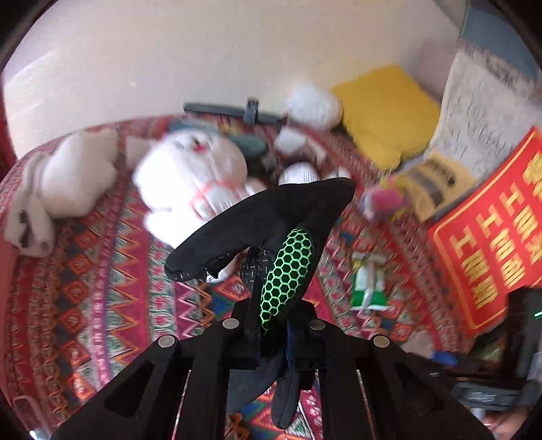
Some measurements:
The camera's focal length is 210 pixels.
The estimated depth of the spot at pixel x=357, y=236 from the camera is 33 centimeters.
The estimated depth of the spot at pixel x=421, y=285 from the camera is 30 centimeters.
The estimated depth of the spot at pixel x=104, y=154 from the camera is 24 centimeters.
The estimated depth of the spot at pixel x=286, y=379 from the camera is 8 centimeters.
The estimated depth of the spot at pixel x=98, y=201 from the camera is 24 centimeters.
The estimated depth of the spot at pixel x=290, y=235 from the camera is 8 centimeters.
